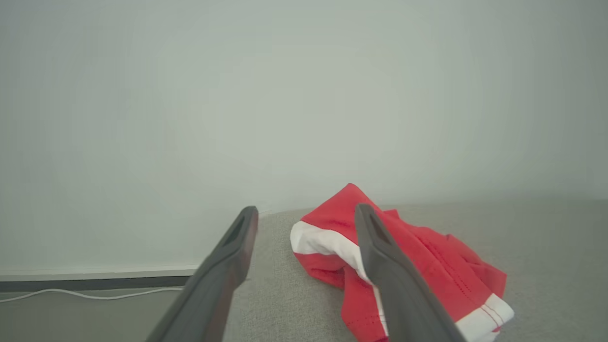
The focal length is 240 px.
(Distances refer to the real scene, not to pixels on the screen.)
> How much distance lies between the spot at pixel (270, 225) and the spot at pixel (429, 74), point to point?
0.412 m.
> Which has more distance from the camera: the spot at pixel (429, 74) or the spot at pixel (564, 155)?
The spot at pixel (564, 155).
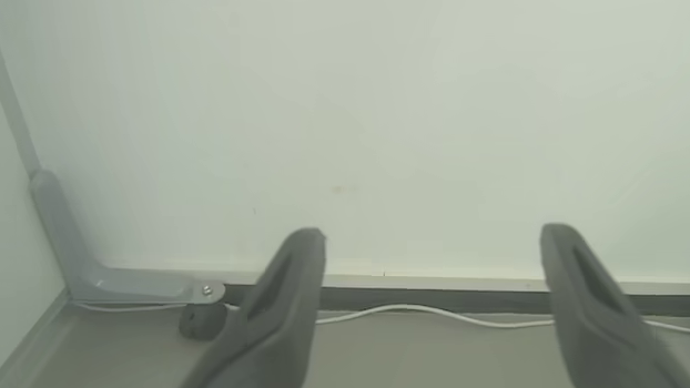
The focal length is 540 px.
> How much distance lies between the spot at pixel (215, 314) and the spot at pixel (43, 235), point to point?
0.244 m.
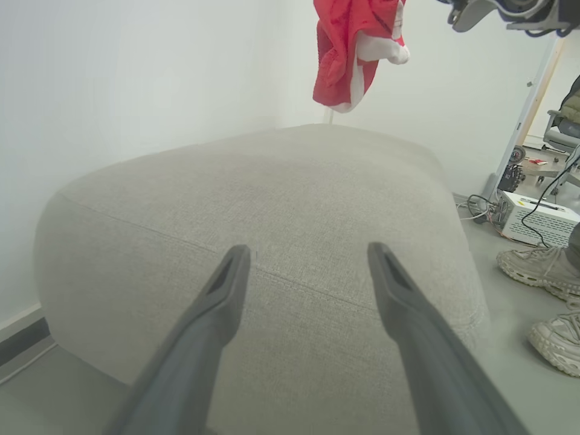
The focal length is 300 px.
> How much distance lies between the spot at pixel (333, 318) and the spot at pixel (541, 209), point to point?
1.377 m.
